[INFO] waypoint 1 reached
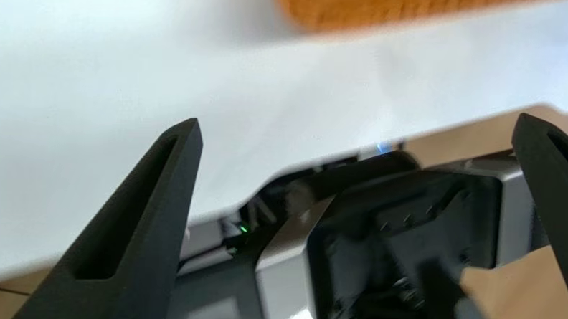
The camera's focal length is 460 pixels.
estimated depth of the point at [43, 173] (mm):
358
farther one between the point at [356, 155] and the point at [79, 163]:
point at [356, 155]
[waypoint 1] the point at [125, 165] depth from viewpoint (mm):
375
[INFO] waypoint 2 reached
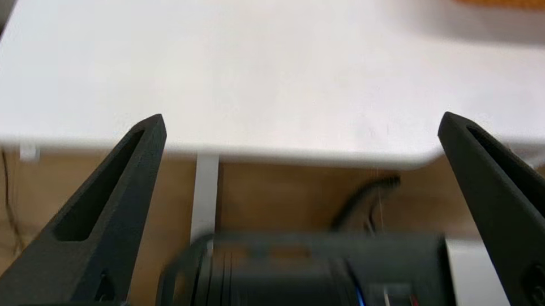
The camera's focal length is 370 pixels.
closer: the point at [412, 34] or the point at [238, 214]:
point at [412, 34]
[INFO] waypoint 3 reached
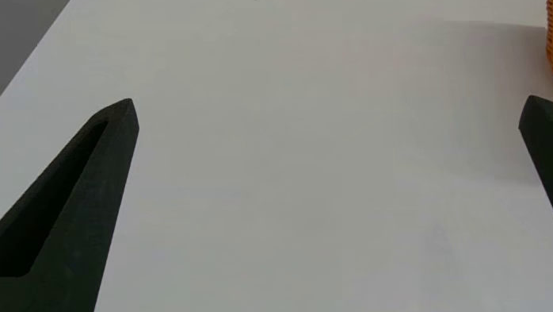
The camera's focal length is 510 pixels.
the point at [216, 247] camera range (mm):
316
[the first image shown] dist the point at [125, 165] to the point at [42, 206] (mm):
66
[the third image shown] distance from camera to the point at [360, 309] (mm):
293
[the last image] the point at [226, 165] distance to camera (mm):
361
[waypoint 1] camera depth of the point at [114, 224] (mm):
92
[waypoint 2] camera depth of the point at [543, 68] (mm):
388
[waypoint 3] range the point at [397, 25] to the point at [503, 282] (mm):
274
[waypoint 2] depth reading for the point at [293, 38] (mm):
374
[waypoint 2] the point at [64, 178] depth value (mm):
919
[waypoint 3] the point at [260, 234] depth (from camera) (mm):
324
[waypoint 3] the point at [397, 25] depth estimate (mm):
490
